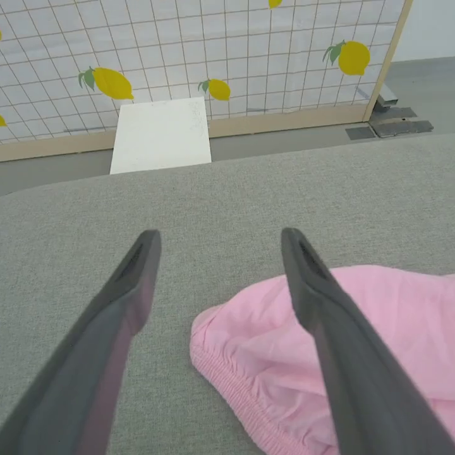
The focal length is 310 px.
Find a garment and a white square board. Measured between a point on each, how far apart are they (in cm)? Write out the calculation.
Garment: at (436, 340), depth ≈ 18.2 cm
White square board: at (162, 135), depth ≈ 71.9 cm
Difference in the image plane ≈ 36.2 cm
Depth difference = 71.9 - 18.2 = 53.7 cm
Straight-line distance = √(difference in the image plane² + depth difference²) = √(36.2² + 53.7²) = 64.8 cm
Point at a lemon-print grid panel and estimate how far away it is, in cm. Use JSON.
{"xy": [108, 64], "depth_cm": 70.3}
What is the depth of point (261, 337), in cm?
19.4
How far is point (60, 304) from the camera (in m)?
0.255
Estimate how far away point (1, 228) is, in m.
0.324
